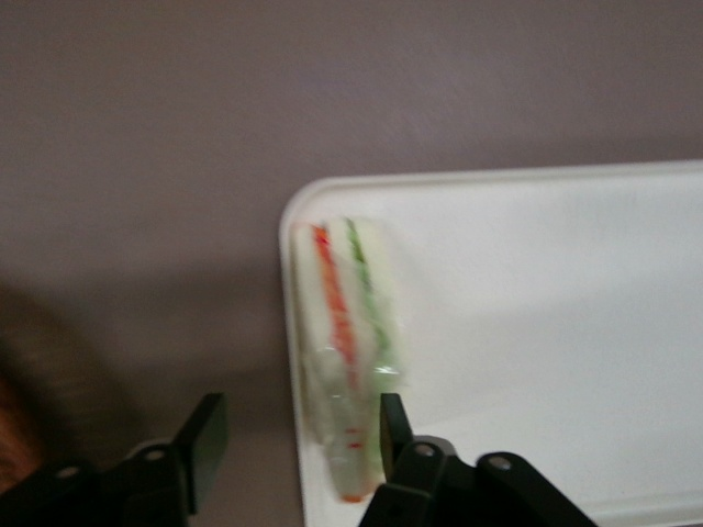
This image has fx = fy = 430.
Q1. Work out how far the cream tray located at (548,286) is from the camera's viewpoint. A rough figure will do. Use a full sentence.
A1. In camera coordinates, the cream tray located at (548,286) has a depth of 29 cm.

Q2. Camera-wise, the wrapped sandwich located at (349,329) or point (224,248), which is closer? Use a full sentence.
A2. Checking the wrapped sandwich located at (349,329) against point (224,248), the one with less depth is the wrapped sandwich located at (349,329).

Q3. Need to know if point (528,469) is further from the camera than point (103,60).
A3. nope

Q4. Camera distance of point (179,359)? A rough figure will do. Use a full sentence.
A4. The estimated depth of point (179,359) from the camera is 27 cm.

Q5. Find the distance between point (669,214) and the camera. A rough figure will do. Use a full sentence.
A5. From the viewpoint of this photo, point (669,214) is 29 cm away.

Q6. What's the distance from my viewpoint to point (263,247)? A rough figure will do. Use a full sentence.
A6. Looking through the camera, point (263,247) is about 27 cm away.

